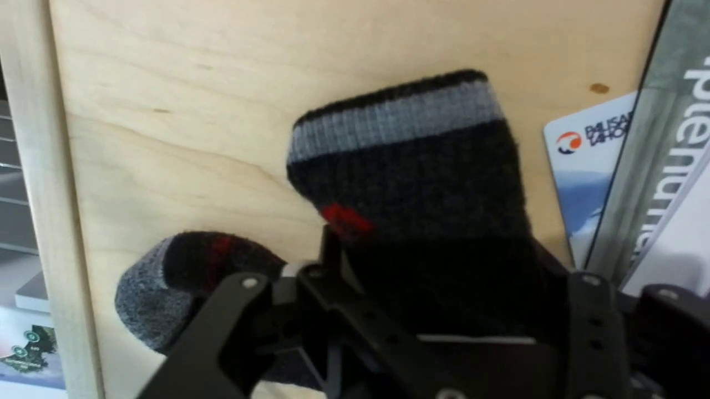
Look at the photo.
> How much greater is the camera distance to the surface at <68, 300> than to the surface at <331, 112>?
67 millimeters.
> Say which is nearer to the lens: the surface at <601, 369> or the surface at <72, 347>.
The surface at <601, 369>.
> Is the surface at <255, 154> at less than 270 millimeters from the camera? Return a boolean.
True
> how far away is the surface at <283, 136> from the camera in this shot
158 millimeters.
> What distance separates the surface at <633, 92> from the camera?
144 millimeters.
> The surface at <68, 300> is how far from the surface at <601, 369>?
219 millimeters.
